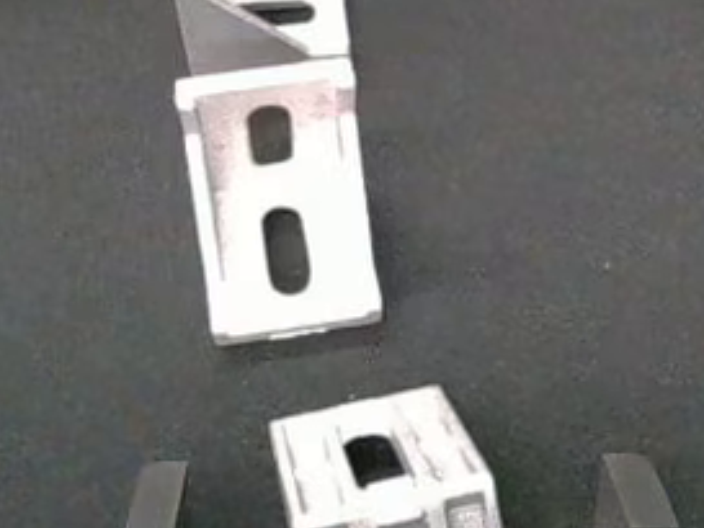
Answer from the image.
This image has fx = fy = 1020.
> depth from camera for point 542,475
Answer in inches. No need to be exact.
Approx. 8 inches.
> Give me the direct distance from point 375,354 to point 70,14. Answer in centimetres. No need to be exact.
Approx. 12 centimetres.
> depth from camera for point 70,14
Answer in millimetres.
Approx. 260 millimetres.
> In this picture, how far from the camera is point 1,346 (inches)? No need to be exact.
Approx. 9 inches.
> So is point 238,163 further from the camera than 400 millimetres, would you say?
No.
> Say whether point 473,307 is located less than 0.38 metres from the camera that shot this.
Yes.
